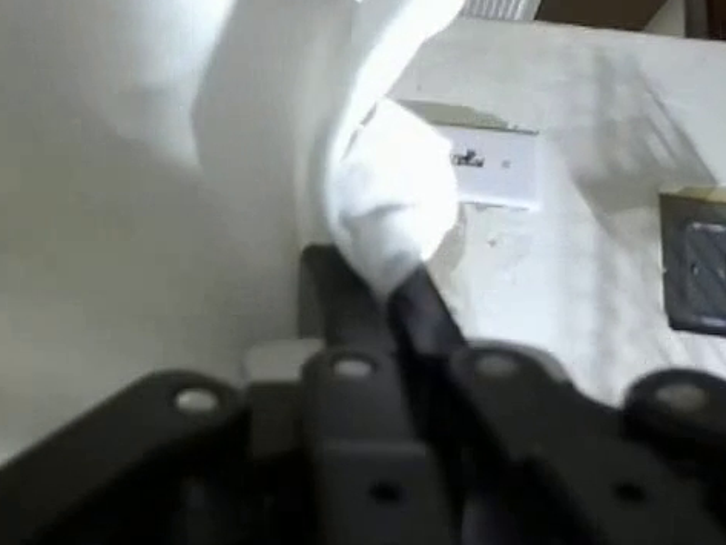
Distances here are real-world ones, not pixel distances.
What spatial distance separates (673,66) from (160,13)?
892 millimetres

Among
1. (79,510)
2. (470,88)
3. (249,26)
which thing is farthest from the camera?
(470,88)

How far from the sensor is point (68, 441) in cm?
11.2

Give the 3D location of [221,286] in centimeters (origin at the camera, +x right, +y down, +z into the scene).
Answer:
(-2.1, 0.2, 16.6)

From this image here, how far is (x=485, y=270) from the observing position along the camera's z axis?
2.949 ft

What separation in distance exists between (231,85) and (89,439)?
2.67 inches

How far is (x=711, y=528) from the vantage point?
10.2 cm

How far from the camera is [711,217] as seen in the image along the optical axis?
94.0 centimetres

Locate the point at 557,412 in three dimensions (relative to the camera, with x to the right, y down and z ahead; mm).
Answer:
(20, 14, 126)

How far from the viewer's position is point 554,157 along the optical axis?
0.947m

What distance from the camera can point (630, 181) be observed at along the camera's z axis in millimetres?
945

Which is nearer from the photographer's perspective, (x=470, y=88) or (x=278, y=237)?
(x=278, y=237)

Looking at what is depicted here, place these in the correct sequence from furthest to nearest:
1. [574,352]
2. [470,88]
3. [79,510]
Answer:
[470,88]
[574,352]
[79,510]

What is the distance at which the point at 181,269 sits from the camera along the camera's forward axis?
0.543 ft

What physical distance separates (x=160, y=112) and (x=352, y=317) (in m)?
0.042

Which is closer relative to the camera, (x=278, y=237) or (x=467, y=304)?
(x=278, y=237)

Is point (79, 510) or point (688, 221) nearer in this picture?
point (79, 510)

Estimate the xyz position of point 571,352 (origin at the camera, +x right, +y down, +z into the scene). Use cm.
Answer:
(14.9, 5.7, 87.9)

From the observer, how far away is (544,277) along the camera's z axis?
903 mm

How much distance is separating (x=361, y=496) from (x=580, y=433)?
0.028 metres

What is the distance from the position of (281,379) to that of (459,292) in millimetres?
756

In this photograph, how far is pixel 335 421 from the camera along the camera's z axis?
12.0 centimetres

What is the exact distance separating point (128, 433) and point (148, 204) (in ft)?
0.186
